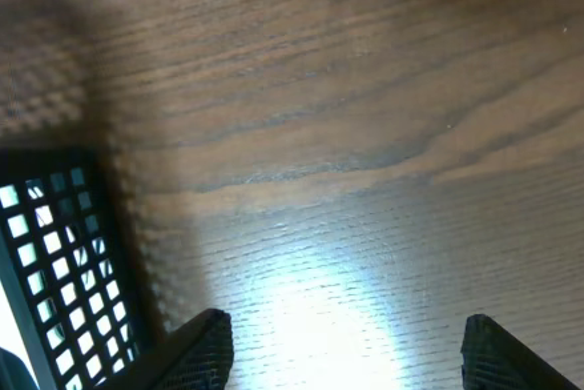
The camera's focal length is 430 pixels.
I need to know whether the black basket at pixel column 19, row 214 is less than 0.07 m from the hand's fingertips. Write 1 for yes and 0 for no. 0
